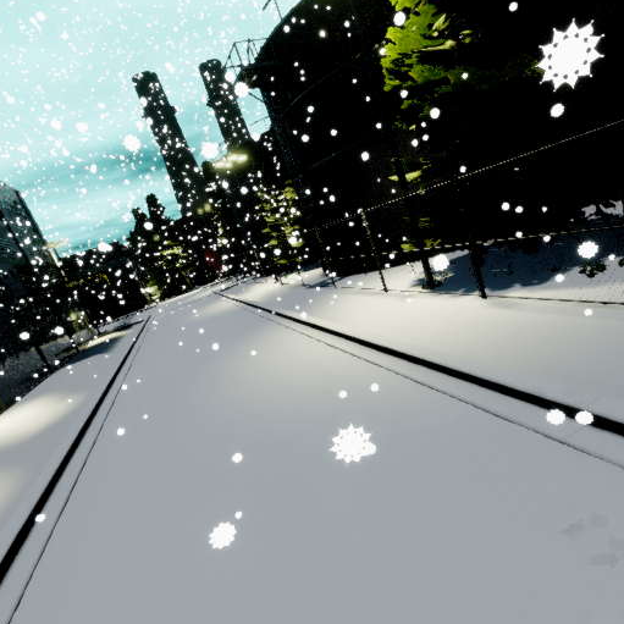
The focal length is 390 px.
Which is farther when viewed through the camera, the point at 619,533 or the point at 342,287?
the point at 342,287

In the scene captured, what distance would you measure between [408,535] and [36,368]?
90.8ft

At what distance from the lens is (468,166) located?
33.1 ft

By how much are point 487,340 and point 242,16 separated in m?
8.38

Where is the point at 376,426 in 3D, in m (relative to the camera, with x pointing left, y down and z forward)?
(-1.04, 1.85, 6.06)

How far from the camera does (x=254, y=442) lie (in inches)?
278

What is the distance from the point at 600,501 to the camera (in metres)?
3.35

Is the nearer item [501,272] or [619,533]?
[619,533]

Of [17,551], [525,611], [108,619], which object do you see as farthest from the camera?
[17,551]

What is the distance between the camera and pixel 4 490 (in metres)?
10.00

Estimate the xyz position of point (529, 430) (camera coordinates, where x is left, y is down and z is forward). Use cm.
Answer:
(-274, 150, 464)

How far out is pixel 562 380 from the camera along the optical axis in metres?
5.60

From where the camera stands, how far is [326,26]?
1767cm

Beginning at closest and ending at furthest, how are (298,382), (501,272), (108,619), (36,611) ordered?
(108,619) < (36,611) < (298,382) < (501,272)

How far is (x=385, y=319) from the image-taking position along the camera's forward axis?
12.5m

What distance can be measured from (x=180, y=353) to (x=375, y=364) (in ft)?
39.9

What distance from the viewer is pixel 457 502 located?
13.1 ft

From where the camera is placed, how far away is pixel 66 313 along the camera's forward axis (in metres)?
36.7

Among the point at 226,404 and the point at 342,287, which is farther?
the point at 342,287

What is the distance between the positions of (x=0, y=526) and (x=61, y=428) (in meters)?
6.16

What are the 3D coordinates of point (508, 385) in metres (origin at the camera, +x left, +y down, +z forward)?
(-2.81, 1.06, 5.31)

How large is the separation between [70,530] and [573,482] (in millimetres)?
7386

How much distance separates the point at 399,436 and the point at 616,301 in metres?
5.12
